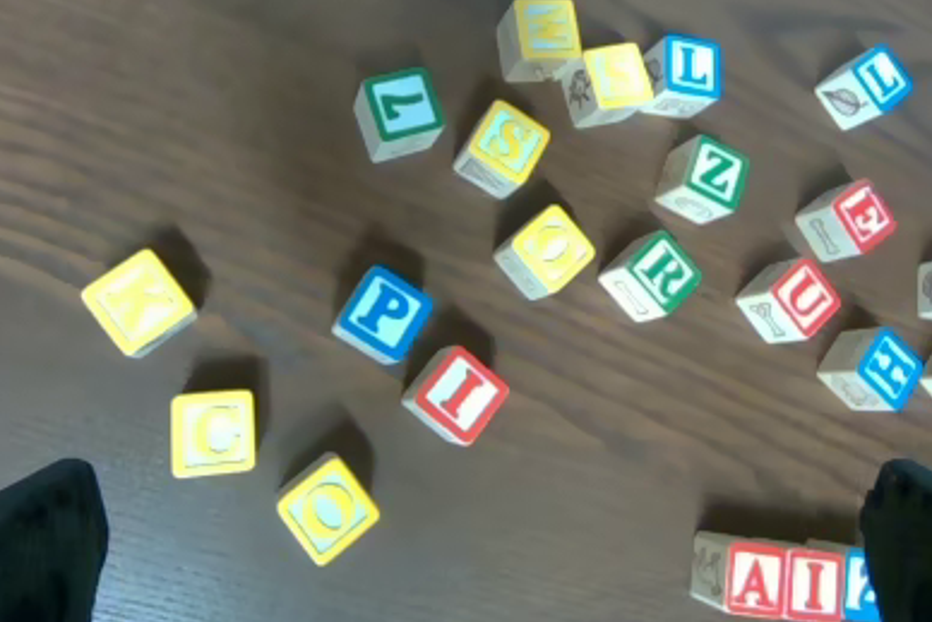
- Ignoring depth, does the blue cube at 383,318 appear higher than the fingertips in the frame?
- Yes
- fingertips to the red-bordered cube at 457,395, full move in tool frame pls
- 0.8 centimeters left, 12.9 centimeters down, 18.7 centimeters forward
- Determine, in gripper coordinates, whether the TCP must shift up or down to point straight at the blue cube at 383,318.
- Down
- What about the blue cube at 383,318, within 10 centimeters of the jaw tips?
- No
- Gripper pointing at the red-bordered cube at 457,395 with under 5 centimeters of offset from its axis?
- No
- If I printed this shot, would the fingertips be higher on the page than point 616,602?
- Yes
